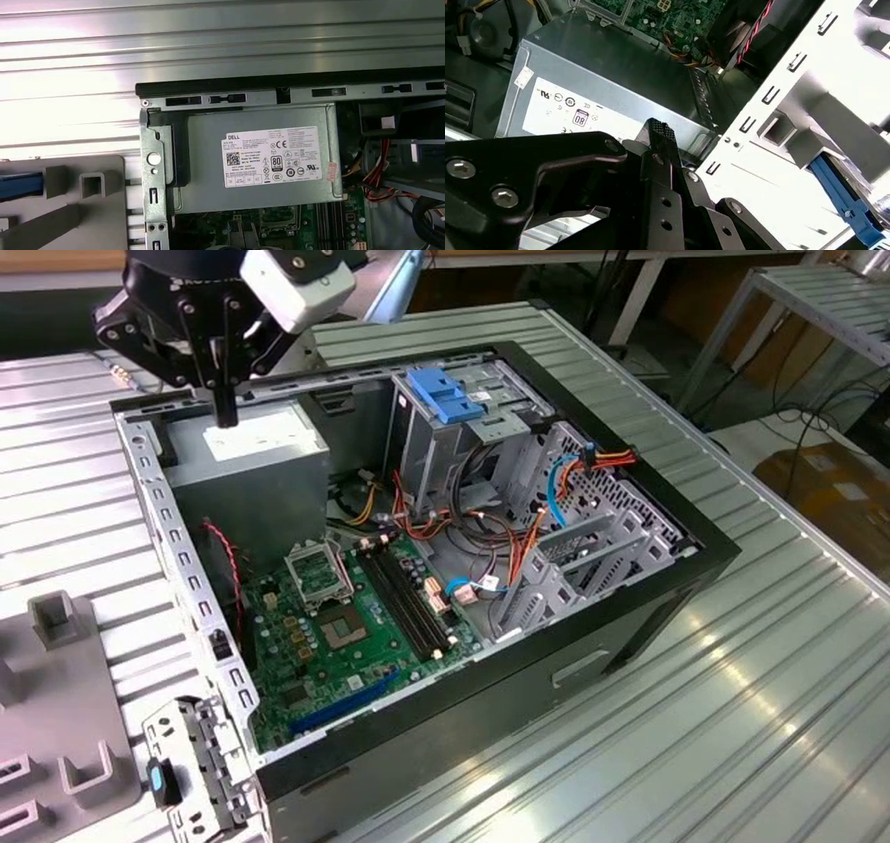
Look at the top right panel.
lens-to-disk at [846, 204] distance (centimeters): 29.1
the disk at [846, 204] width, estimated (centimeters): 2.1
